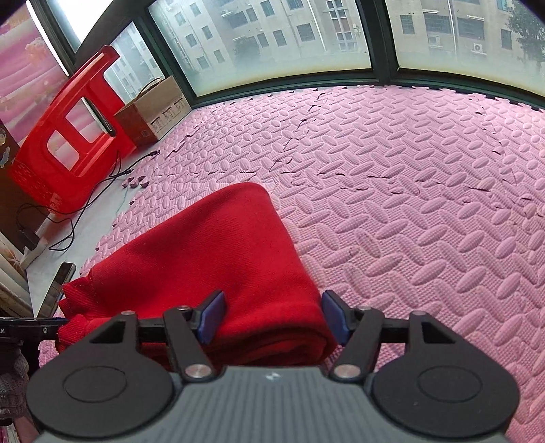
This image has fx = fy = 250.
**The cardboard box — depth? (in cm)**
60.0

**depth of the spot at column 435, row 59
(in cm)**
33.2

